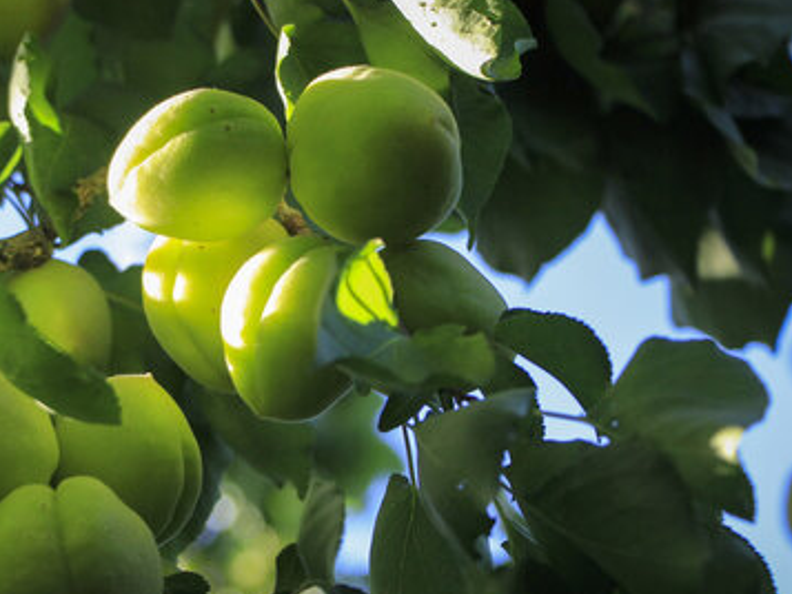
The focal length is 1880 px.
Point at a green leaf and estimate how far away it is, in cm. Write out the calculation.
Position in the image: (617, 519)
Endpoints: (518, 446), (702, 584)
Apparent span = √((702 - 518)² + (584 - 446)²) = 230 px
Actual span ≈ 4.8 cm
Depth = focal length · actual span / apparent span = 1880 · 4.8 / 230 = 39.2 cm
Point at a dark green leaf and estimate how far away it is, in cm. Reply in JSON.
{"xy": [453, 5], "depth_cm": 41.8}
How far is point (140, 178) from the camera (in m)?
0.40
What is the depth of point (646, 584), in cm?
38.8
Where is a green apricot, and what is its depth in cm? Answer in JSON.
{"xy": [63, 584], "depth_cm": 38.0}
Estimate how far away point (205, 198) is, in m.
0.40
